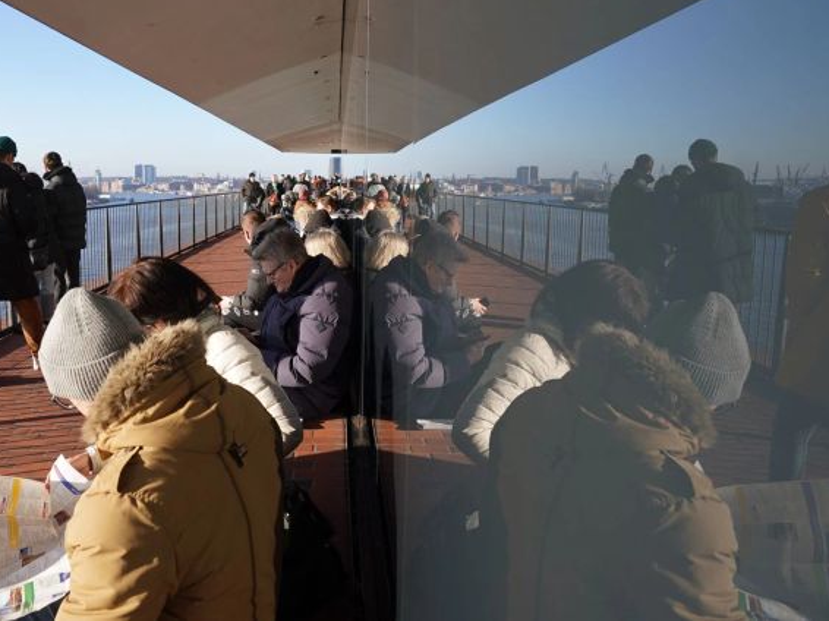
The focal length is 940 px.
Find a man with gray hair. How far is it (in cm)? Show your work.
Location: (305, 324)
Endpoints: (287, 230), (321, 416)
Size in pixels = sqrt((321 - 287)^2 + (416 - 230)^2) = 189 px
Physical size ≈ 88.2 cm
Distance from the camera = focal length * physical size / size in pixels = 940 * 88.2 / 189 = 438.7 cm
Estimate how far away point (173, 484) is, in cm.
186.9
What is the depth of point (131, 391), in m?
1.950
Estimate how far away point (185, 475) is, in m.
1.898
